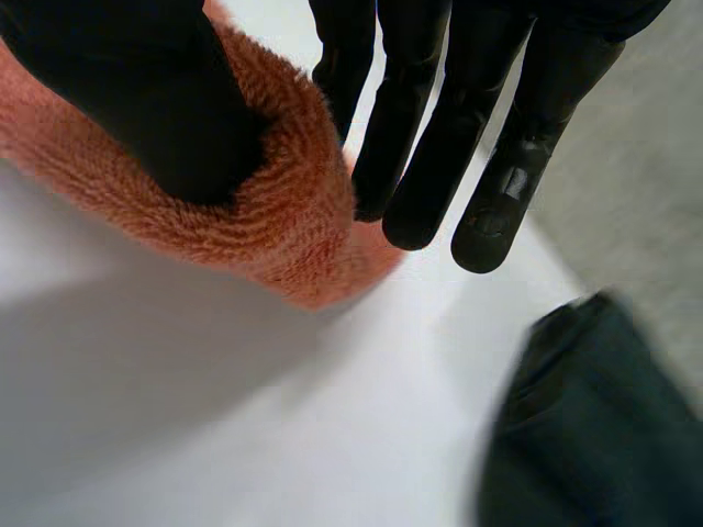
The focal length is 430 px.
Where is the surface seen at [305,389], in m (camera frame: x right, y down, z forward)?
(-0.019, 0.058, 0.194)

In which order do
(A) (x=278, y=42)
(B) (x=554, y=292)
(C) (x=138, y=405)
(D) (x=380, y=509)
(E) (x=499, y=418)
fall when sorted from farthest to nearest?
(B) (x=554, y=292), (A) (x=278, y=42), (E) (x=499, y=418), (D) (x=380, y=509), (C) (x=138, y=405)

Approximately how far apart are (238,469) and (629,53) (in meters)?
0.60

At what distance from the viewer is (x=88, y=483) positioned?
0.13m

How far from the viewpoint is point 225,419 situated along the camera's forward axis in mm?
164

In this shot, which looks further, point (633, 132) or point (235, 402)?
point (633, 132)

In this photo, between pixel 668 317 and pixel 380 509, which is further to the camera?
pixel 668 317

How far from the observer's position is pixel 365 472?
0.19 meters

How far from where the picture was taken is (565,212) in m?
0.59

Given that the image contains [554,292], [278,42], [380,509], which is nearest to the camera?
[380,509]

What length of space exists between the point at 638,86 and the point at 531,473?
0.49 metres

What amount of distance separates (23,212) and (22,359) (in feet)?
0.18

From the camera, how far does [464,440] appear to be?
0.812 feet

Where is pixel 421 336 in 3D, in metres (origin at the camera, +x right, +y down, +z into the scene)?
(0.046, 0.048, 0.274)

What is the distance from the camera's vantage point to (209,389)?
0.17 metres

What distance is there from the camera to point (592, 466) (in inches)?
9.14

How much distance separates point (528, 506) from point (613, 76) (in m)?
0.51

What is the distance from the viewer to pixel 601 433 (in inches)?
9.46

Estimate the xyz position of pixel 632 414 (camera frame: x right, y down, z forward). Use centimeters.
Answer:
(16.8, 9.2, 25.4)

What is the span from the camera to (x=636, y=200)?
21.27 inches

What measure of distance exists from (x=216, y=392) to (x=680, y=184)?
0.58 m

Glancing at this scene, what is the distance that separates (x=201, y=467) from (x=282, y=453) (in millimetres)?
34

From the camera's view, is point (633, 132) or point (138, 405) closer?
point (138, 405)
